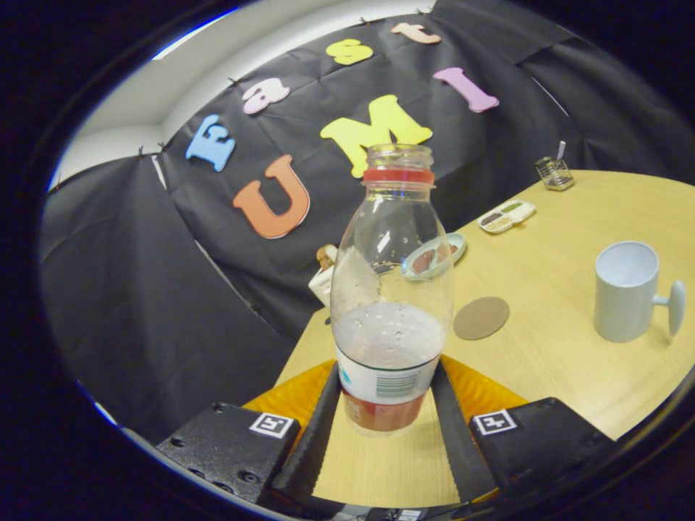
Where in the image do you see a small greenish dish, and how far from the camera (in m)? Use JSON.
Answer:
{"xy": [436, 255], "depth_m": 0.088}

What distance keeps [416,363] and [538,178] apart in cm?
102.9

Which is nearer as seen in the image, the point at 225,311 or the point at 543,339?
the point at 543,339

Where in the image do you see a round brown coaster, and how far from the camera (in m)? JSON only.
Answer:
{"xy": [481, 319], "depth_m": 0.333}

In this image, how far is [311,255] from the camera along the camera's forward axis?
2.915 feet

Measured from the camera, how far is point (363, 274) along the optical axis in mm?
91

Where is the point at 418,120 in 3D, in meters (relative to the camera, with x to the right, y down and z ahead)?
(0.235, -0.604, 0.707)

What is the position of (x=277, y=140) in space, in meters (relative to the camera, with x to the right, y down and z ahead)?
(-0.302, -0.555, 0.817)

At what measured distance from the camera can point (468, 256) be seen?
0.533 m

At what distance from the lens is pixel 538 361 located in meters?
0.192

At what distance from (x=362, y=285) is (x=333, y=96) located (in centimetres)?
101.4

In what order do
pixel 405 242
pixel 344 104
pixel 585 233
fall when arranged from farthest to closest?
pixel 344 104 → pixel 585 233 → pixel 405 242

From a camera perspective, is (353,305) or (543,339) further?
(543,339)

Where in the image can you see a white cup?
(625, 289)

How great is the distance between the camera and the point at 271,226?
35.08 inches

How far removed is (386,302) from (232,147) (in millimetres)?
1119

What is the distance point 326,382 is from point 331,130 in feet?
3.020

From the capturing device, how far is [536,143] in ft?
2.060

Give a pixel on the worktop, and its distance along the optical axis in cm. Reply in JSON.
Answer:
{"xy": [564, 362], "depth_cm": 16.2}

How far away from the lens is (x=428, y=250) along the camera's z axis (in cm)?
8.7

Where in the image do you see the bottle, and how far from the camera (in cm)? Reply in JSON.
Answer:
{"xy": [391, 289], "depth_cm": 8.8}

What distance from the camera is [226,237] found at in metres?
0.916

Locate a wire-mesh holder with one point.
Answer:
[555,174]
